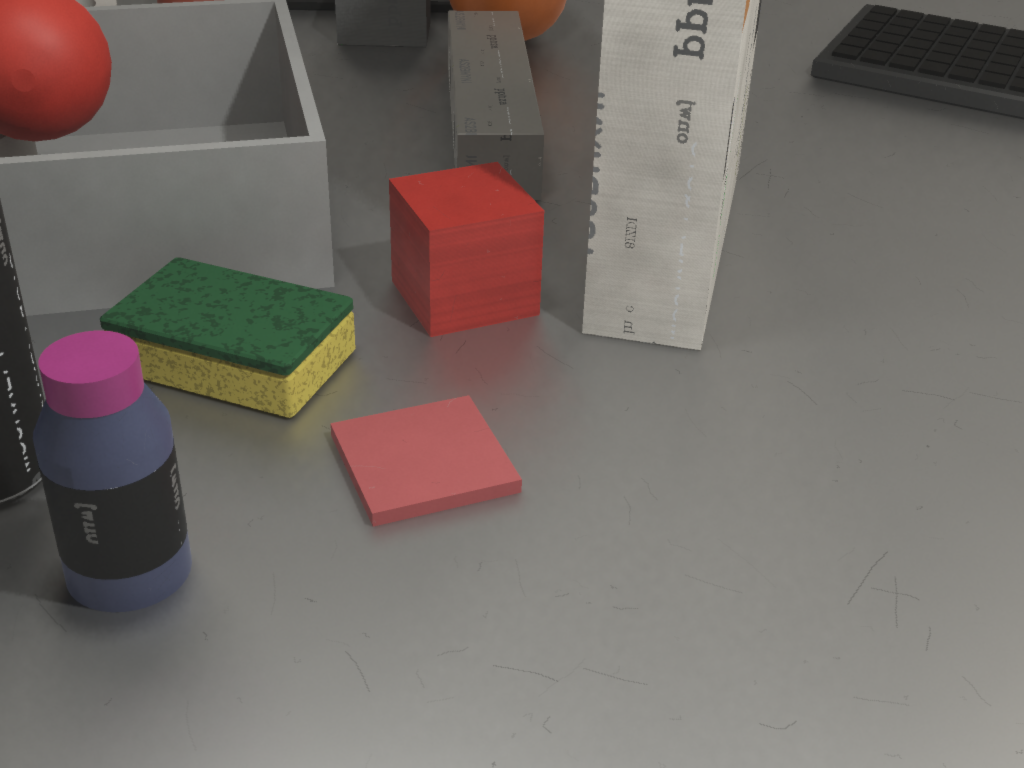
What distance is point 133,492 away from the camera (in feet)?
1.351

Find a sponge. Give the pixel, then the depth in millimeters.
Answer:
(235, 334), 530 millimeters

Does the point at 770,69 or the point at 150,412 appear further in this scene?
the point at 770,69

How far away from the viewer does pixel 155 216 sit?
577 millimetres

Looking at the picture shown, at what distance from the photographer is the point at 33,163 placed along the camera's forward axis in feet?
1.806

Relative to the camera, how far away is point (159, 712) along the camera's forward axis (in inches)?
15.81

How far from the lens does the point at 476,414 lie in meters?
0.525

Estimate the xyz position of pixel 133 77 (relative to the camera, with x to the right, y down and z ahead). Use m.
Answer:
(-0.215, -0.174, 0.734)

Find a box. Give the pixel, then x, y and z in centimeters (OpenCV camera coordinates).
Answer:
[494, 96], at (-1.0, -15.9, 71.5)

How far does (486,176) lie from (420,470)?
0.167m

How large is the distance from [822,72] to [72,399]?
0.607 metres

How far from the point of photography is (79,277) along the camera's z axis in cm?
58.5

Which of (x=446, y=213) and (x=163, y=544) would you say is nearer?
(x=163, y=544)

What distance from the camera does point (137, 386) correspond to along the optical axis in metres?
0.406

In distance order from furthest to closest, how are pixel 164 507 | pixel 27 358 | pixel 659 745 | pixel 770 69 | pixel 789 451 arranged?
pixel 770 69
pixel 789 451
pixel 27 358
pixel 164 507
pixel 659 745

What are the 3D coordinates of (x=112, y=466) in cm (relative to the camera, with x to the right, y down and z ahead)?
(-12.4, 2.6, 40.3)

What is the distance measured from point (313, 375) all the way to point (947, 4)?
2.233 feet

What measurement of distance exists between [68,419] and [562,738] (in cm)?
18.1

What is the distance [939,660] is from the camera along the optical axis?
1.405 ft
